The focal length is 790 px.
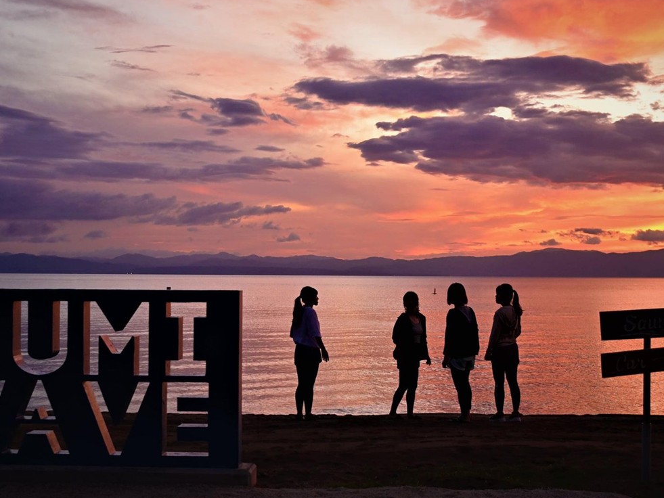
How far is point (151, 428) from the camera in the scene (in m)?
8.30

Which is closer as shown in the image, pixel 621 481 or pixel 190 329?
pixel 621 481

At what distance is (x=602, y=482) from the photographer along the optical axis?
8.28m

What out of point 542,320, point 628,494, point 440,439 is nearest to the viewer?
point 628,494

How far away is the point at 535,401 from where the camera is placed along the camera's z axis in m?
25.6

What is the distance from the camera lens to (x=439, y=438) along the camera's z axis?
421 inches

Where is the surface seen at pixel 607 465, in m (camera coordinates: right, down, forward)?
(3.13, 2.46, 8.99)

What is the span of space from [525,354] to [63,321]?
38709mm

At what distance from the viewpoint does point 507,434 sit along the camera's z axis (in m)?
10.9

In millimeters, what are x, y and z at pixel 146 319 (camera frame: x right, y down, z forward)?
(-14333, 5423, 61027)

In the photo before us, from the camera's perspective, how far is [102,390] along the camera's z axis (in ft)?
27.6

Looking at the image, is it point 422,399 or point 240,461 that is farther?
point 422,399

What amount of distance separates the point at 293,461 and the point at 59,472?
265 cm

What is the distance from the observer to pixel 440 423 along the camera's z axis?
1224 centimetres

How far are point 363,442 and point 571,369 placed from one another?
26.9m

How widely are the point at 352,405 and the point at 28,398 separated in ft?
50.9

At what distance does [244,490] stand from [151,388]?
1514mm

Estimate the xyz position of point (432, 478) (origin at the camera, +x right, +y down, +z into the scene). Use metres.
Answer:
(1.07, 2.45, 8.45)

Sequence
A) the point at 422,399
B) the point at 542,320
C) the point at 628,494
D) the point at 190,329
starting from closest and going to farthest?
the point at 628,494
the point at 422,399
the point at 190,329
the point at 542,320

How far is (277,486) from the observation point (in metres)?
8.27

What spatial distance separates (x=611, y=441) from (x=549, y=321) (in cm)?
6377

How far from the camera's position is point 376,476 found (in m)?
8.67

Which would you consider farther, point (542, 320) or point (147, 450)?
point (542, 320)
